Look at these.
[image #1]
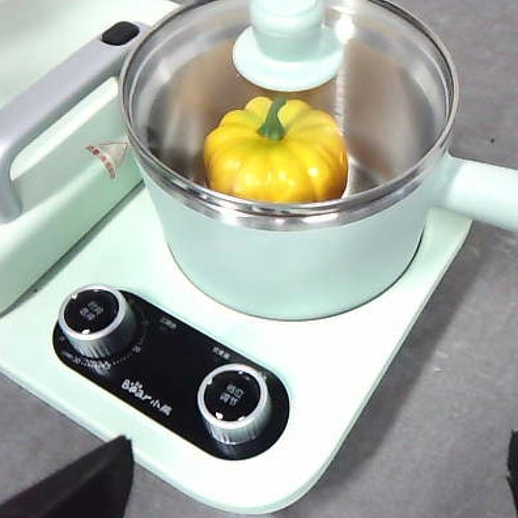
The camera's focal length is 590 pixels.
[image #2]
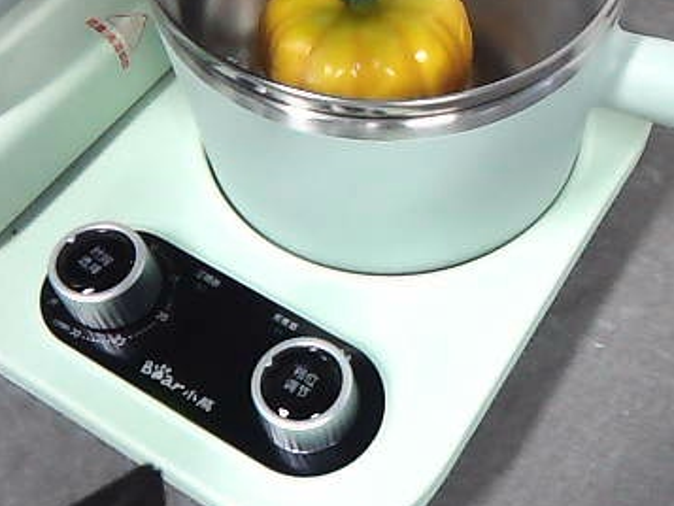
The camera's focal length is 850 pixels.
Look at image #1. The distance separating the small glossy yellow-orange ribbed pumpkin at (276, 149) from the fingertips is 22.4cm.
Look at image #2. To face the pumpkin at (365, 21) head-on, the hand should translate 2.5cm to the left and 5.0cm up.
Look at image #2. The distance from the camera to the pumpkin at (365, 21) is 30.9cm.
